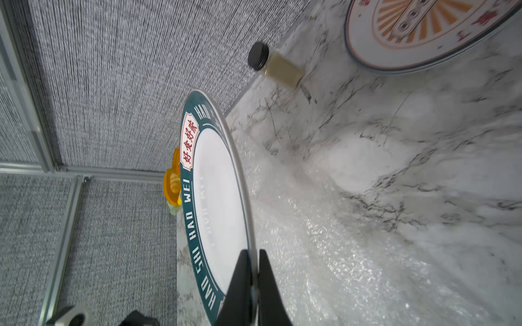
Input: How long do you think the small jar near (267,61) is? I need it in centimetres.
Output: Approx. 10.9 centimetres
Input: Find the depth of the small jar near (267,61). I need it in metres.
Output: Approx. 0.315 metres
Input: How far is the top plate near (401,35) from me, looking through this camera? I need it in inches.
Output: Approx. 9.2 inches
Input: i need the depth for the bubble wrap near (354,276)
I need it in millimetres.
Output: Approx. 244 millimetres
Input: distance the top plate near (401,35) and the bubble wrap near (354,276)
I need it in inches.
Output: Approx. 11.8 inches
